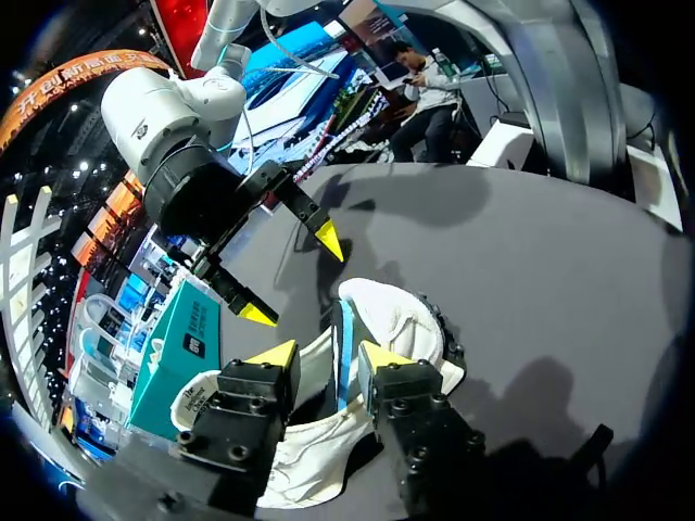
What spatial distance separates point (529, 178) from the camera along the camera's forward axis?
0.716 feet

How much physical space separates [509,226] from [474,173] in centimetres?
13.4

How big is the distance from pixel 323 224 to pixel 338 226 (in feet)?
0.909

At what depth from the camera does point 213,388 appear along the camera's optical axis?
4.96 inches

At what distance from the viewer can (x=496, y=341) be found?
0.157 m

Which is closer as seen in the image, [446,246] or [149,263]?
[446,246]

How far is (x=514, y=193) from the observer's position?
8.94 inches

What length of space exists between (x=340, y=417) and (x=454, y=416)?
0.078m

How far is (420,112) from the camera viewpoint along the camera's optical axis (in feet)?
4.468

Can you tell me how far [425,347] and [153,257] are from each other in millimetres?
6661

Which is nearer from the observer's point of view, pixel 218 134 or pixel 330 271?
pixel 218 134

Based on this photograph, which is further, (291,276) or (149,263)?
(149,263)

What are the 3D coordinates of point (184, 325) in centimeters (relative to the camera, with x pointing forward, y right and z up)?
(42.4, -35.7, -15.0)

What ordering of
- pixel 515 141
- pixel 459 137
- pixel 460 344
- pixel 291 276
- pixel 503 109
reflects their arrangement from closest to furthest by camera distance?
pixel 460 344, pixel 291 276, pixel 515 141, pixel 503 109, pixel 459 137

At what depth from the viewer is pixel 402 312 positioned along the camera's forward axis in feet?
0.439

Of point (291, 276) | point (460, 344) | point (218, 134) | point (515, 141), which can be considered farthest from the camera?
point (515, 141)

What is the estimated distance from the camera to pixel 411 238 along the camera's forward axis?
31.1 cm

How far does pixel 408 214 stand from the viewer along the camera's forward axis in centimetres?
34.6

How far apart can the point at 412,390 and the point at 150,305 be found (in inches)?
244.24

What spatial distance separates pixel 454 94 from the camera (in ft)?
3.806

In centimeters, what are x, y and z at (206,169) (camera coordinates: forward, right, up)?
(12.8, -9.0, 6.1)

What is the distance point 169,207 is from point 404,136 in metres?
1.696

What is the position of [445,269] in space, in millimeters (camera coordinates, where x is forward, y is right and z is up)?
(242, 120, -11)
